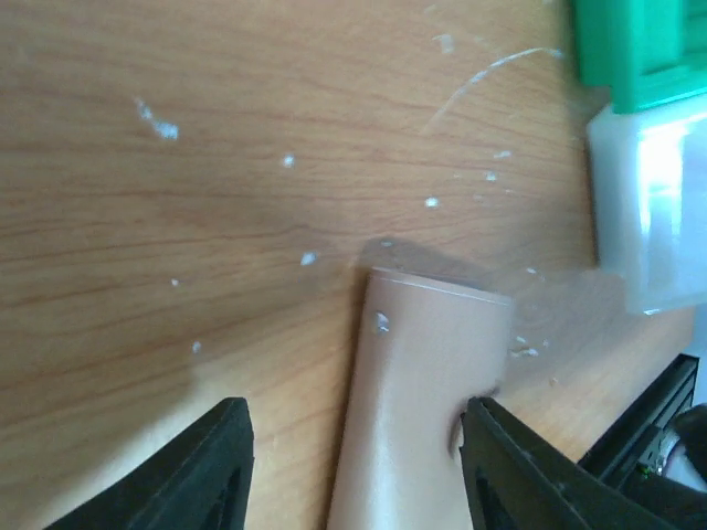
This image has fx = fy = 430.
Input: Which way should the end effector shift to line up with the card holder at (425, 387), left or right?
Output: Right
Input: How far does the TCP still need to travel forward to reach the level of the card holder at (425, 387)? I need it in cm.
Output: ~3.8 cm
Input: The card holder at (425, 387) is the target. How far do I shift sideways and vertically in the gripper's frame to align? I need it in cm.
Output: Right 2.3 cm; down 2.2 cm
